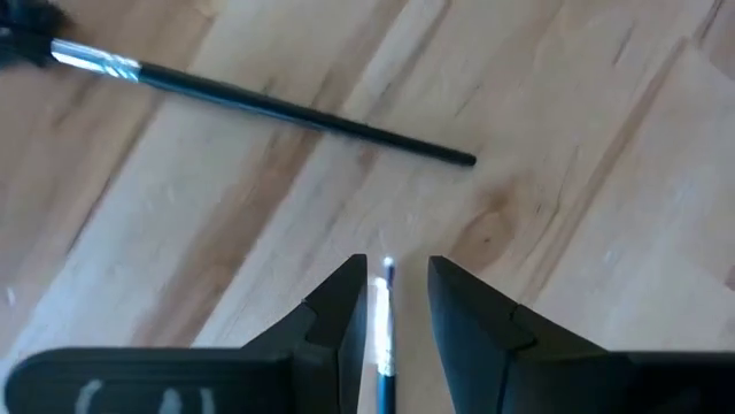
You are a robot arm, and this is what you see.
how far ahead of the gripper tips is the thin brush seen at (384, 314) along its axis 1 cm
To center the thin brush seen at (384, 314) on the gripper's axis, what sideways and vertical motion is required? 1 cm to the left and 2 cm down
